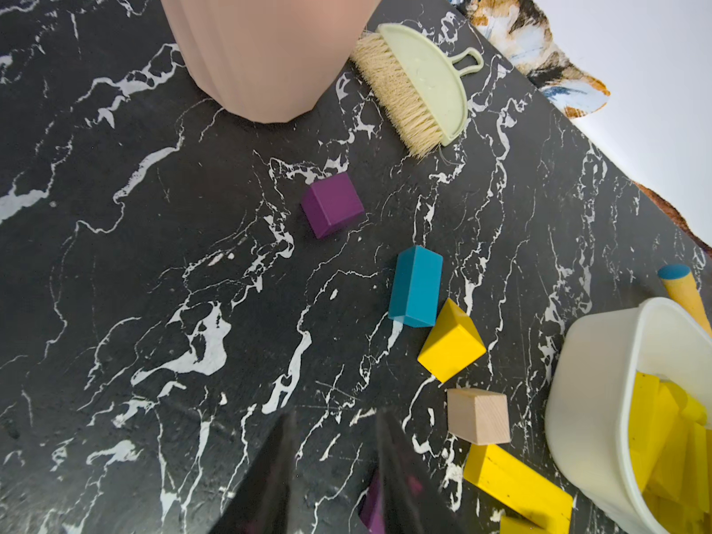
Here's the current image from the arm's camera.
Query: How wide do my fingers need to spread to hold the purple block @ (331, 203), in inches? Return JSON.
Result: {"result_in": 1.5}
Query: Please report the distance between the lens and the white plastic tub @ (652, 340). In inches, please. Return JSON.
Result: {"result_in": 10.7}
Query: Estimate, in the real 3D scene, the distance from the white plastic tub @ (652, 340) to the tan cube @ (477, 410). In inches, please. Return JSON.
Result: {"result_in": 8.2}
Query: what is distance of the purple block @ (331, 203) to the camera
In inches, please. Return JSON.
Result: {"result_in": 7.7}
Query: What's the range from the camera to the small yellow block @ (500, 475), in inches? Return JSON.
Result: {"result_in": 8.3}
